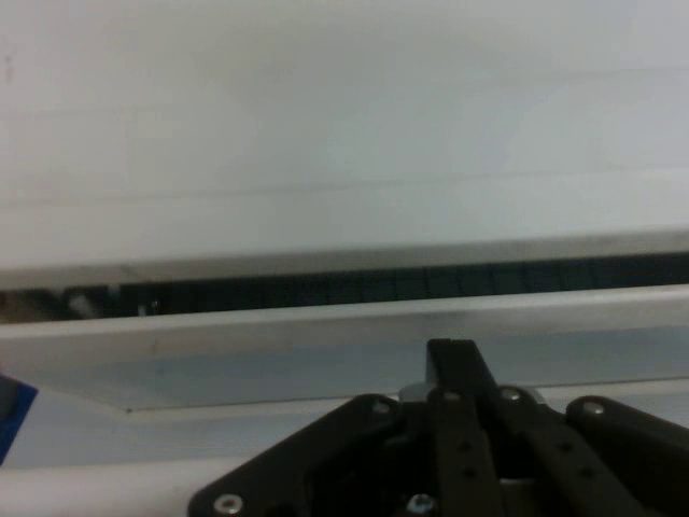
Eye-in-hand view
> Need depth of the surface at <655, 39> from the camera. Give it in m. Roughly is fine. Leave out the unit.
0.21
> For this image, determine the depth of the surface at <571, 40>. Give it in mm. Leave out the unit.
207
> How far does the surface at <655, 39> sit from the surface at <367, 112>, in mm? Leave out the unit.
93
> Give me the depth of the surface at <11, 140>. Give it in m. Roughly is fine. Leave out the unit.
0.20
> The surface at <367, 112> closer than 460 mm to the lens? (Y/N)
Y.
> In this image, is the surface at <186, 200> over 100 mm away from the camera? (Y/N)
Y.
